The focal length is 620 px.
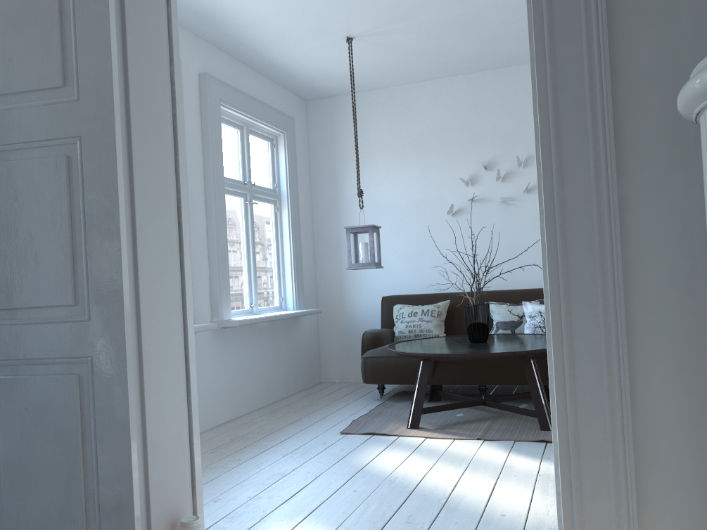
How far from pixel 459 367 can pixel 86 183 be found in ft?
10.9

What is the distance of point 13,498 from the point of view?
6.76 feet

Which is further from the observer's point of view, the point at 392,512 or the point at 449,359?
the point at 449,359

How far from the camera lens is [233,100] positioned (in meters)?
4.83

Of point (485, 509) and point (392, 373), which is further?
point (392, 373)

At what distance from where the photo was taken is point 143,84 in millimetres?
2158

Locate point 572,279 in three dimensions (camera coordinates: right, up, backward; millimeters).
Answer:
(545, -36, -1552)

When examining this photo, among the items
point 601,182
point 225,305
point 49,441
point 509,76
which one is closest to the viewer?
point 601,182

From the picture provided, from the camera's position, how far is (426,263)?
5.81 m

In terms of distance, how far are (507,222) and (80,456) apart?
14.1ft

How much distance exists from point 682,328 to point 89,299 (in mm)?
1726

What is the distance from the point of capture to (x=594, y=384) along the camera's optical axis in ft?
5.02

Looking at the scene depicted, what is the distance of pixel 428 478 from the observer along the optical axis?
2.99 metres

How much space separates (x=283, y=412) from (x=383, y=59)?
118 inches

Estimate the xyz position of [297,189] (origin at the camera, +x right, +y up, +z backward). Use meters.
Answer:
(-0.52, 0.70, -5.79)

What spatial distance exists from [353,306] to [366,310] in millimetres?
142

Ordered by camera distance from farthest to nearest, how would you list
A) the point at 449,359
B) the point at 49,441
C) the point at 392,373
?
1. the point at 392,373
2. the point at 449,359
3. the point at 49,441

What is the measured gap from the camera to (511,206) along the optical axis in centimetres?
554

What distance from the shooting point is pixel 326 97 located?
6.18 metres

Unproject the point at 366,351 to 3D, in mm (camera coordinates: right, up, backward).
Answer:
(111, -713, -5149)

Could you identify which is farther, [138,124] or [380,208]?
[380,208]

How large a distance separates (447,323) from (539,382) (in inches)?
64.6

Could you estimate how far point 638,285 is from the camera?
1546mm
